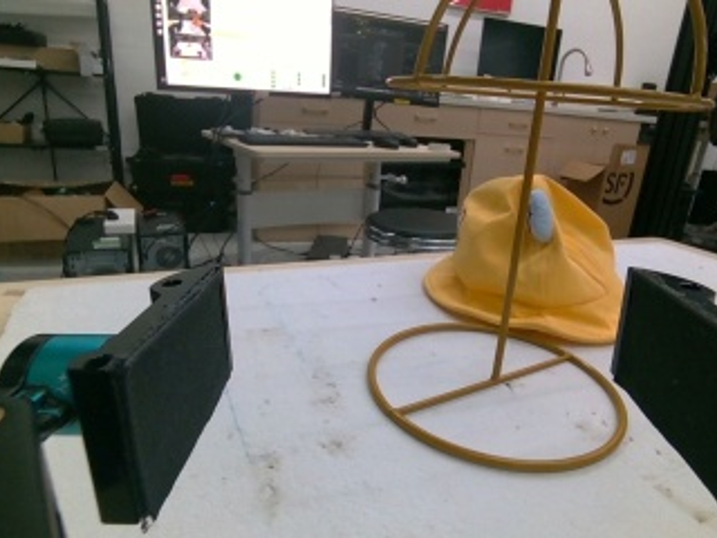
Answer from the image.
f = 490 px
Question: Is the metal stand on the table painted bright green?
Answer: No, it's a gold-brown colour.

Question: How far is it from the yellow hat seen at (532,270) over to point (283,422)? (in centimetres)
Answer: 23.6 cm.

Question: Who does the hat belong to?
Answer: Can't tell from the photo.

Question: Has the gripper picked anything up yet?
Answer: No, its jaws are open and not holding anything.

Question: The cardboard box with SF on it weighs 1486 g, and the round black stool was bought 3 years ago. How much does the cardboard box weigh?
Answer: 1486 g

